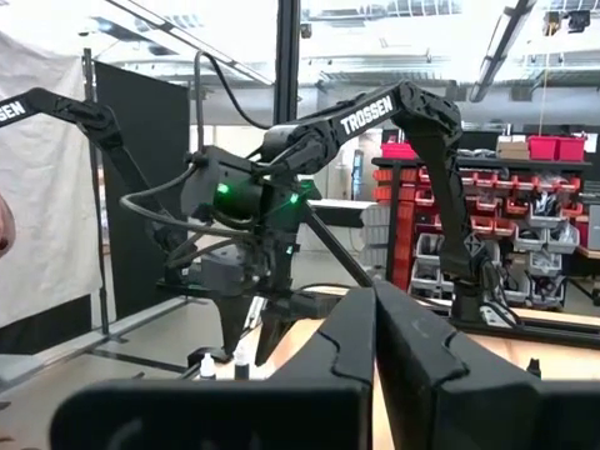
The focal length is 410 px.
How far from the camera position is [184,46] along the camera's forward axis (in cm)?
456.7

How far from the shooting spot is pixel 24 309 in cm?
210.2

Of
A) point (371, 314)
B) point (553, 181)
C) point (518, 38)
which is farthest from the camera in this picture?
point (518, 38)

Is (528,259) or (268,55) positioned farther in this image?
(268,55)

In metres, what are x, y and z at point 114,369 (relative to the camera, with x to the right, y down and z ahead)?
(-0.959, 0.752, 2.190)

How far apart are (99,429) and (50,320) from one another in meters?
2.60

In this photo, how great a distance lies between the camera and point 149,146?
280.6cm

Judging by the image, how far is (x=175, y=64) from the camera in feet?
15.64

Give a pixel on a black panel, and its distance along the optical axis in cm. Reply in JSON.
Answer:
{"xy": [154, 115], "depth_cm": 284.1}

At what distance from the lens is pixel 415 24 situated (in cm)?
424.8

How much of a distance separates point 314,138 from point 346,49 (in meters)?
4.59

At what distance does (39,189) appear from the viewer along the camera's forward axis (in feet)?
7.01

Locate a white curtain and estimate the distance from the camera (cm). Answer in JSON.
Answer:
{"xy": [50, 225], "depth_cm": 220.2}

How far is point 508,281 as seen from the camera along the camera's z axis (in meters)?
2.19

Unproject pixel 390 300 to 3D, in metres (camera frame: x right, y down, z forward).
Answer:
(0.021, 0.017, 0.091)

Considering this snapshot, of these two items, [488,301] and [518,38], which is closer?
[488,301]

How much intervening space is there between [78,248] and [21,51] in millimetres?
1006

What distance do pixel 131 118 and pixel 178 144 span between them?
1.529 ft

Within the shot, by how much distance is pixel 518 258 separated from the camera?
6.938 ft
